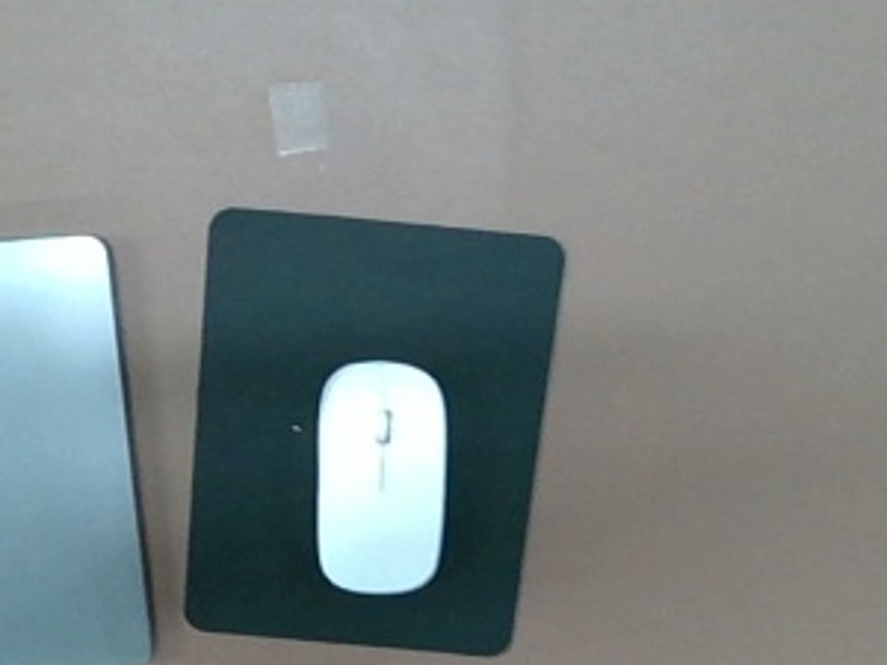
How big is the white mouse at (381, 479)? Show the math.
Actual size ≈ 11.0 cm
Edge pixels: (381, 362), (381, 592)
Apparent size = 592 − 362 = 230 px
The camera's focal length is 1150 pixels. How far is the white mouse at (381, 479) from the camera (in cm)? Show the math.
Depth = focal length × actual size ÷ apparent size = 1150 × 11.0 ÷ 230 = 55.0 cm
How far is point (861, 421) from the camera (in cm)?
53.7
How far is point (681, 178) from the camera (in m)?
0.512
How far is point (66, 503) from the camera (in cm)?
54.2
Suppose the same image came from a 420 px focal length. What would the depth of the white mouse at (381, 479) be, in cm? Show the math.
Depth = focal length × actual size ÷ apparent size = 420 × 11.0 ÷ 230 = 20.1 cm
